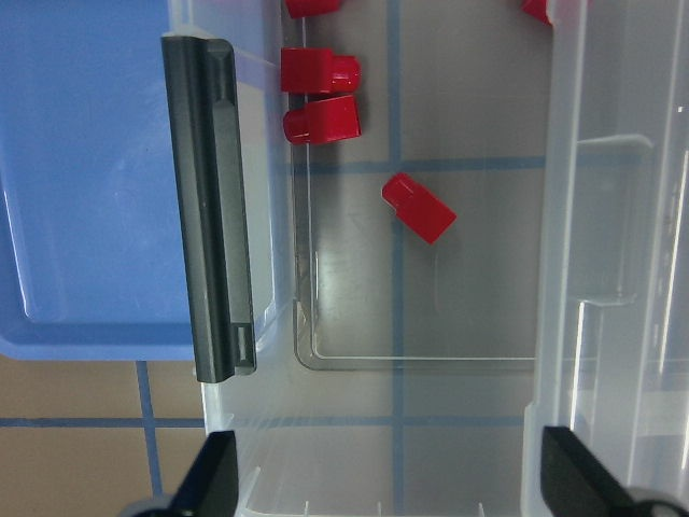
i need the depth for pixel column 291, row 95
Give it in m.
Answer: About 0.389 meters from the camera.
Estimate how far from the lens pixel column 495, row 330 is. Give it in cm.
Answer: Approximately 44.4 centimeters.
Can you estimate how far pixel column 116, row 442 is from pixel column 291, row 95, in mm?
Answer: I'd say 369 millimeters.
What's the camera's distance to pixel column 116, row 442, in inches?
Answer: Approximately 19.2 inches.
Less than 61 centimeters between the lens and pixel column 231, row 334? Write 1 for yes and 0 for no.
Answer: 1
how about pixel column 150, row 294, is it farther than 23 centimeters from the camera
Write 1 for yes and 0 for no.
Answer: 1
